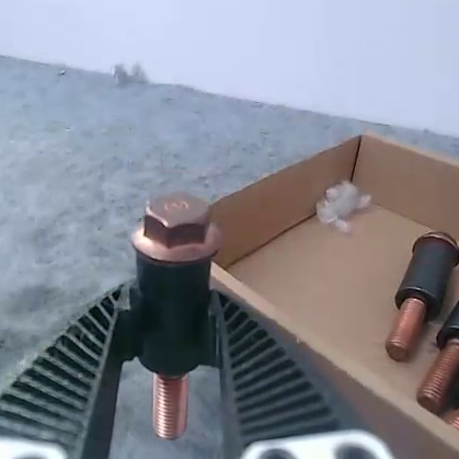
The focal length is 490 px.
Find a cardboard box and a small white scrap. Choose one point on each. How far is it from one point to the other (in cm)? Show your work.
Cardboard box: pixel (277, 203), depth ≈ 25.0 cm
Small white scrap: pixel (342, 203), depth ≈ 27.0 cm
Offset across the image ≈ 3.8 cm
Depth offset = 27.0 − 25.0 = 2.0 cm
Distance = √(offset across the image² + depth offset²) = √(3.8² + 2.0²) = 4.3 cm
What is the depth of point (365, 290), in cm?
22.2
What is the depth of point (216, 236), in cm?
10.9
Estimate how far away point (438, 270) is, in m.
0.212
